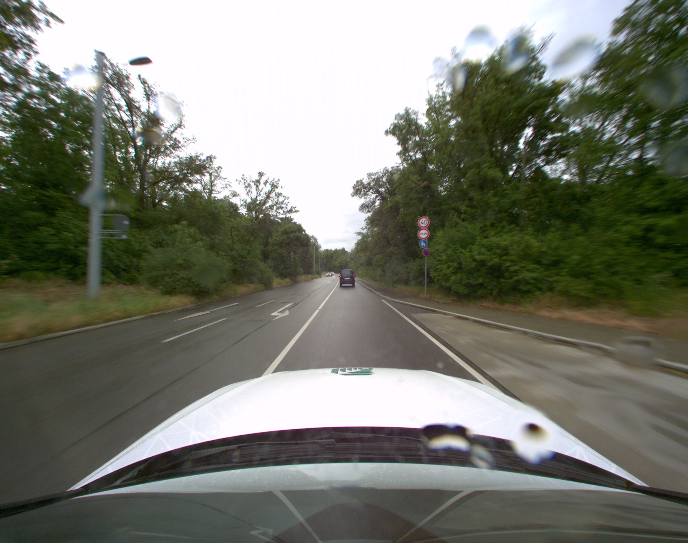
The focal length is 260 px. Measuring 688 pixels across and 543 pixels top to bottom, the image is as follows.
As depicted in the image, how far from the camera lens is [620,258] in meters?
7.64

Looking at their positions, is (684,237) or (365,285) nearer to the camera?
(684,237)

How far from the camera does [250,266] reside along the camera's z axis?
2290 centimetres

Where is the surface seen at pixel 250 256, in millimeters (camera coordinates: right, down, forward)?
(-7356, -1004, 19203)

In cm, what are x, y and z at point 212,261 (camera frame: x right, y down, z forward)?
(-815, -52, 1536)

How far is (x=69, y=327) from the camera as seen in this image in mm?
6803

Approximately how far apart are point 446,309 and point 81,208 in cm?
2339

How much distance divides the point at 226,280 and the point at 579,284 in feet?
52.8

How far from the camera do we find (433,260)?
12.8m

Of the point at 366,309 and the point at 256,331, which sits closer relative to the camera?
the point at 256,331

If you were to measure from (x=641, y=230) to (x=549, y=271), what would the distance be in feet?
8.31

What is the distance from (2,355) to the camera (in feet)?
17.8

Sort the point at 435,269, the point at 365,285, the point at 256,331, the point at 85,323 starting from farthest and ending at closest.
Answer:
1. the point at 365,285
2. the point at 435,269
3. the point at 85,323
4. the point at 256,331

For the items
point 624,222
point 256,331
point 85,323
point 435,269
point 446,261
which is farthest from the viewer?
point 435,269

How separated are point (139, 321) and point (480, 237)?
13.9 metres

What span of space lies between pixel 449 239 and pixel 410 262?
7662 mm

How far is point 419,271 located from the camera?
16846 mm

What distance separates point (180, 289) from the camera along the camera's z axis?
39.2 ft

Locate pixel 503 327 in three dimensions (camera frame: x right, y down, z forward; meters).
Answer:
(4.07, 1.50, 6.78)

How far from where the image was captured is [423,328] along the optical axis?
6940mm

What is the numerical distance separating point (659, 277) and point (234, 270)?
68.4 feet

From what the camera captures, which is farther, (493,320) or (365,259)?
(365,259)

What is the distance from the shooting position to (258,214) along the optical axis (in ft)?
64.2
